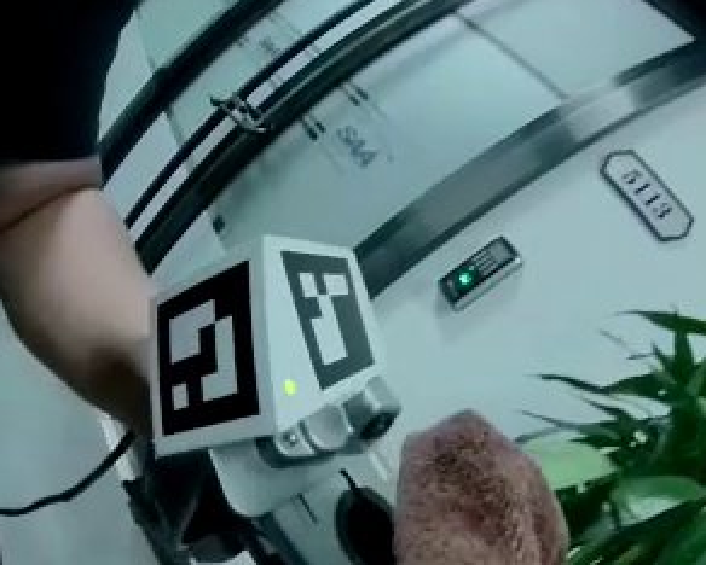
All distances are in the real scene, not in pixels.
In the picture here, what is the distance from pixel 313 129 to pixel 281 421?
132.1cm

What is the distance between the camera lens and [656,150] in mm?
724

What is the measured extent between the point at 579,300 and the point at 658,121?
0.547 meters

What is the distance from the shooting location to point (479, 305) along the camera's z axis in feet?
2.611

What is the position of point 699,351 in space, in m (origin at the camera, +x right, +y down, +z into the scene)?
(0.695, 0.085, 0.525)

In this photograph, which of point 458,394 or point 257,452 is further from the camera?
point 458,394

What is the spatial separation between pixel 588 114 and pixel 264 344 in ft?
3.330

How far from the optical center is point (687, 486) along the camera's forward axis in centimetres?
17.0

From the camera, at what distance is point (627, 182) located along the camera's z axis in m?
0.731

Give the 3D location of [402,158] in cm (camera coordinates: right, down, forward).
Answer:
(12.8, -35.8, 108.8)

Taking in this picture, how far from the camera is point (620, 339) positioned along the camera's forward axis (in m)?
0.622

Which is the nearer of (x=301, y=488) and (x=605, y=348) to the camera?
(x=301, y=488)

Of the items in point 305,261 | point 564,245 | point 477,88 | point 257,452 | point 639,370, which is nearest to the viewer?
point 257,452

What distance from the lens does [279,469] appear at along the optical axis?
0.128m

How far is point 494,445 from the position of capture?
0.258 feet

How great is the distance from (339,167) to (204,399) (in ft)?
3.717

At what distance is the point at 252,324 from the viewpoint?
12.0 cm

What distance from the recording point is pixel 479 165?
95.0 centimetres

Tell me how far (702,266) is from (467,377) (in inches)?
23.42

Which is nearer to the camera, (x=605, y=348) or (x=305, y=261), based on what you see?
(x=305, y=261)

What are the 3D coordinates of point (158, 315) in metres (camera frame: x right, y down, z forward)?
(-0.077, 0.009, 0.147)

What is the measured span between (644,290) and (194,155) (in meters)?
1.547

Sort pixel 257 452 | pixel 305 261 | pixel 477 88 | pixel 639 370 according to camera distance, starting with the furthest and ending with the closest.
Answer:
pixel 477 88, pixel 639 370, pixel 305 261, pixel 257 452
